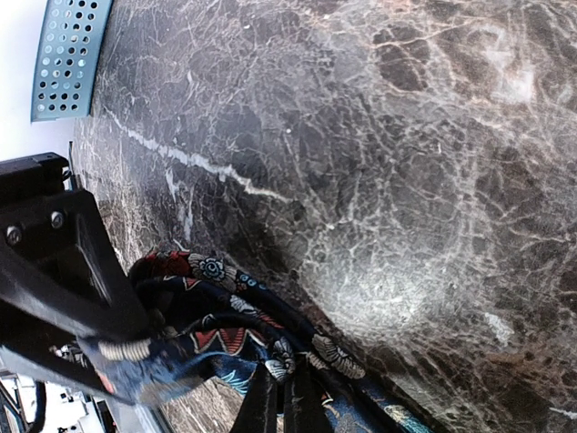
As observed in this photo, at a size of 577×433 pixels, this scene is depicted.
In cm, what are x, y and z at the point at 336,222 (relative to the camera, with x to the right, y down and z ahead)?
(1.3, 0.2, 8.5)

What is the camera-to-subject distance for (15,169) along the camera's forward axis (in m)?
0.096

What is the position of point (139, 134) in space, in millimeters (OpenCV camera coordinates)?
(-101, -57, 191)

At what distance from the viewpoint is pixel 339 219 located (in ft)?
0.278

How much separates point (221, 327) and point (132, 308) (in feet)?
0.105

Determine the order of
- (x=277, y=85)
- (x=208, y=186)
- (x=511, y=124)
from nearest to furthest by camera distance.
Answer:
1. (x=511, y=124)
2. (x=277, y=85)
3. (x=208, y=186)

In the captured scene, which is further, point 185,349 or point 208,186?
point 208,186

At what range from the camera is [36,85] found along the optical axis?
266mm

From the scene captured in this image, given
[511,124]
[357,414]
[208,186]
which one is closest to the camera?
[511,124]

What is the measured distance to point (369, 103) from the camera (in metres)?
0.075

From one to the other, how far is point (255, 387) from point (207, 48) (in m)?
0.136

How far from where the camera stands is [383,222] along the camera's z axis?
0.075 meters

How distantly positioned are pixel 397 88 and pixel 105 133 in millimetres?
297

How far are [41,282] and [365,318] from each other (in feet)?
0.341

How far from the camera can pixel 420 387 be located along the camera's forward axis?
0.069 m

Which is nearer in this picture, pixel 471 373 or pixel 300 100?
pixel 471 373

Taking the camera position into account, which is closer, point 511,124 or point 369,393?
point 511,124

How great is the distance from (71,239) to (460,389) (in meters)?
0.148

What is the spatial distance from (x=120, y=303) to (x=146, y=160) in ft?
0.383

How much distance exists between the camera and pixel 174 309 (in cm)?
9.9

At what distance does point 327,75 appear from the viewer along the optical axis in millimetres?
83

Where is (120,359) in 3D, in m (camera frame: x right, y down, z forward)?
(-0.053, 0.046, 0.082)

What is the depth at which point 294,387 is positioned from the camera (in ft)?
0.249
